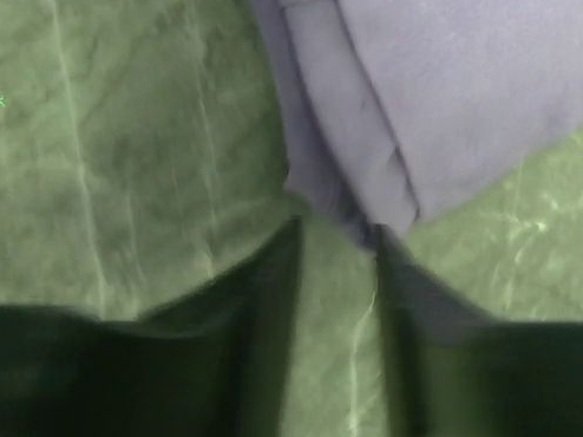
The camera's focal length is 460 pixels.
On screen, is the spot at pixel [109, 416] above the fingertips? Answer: No.
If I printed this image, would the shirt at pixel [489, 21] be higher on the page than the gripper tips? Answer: Yes.
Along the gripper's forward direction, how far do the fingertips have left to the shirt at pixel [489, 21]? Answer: 0.066m from the fingertips.
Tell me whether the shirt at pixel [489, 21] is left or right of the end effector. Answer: My answer: right.
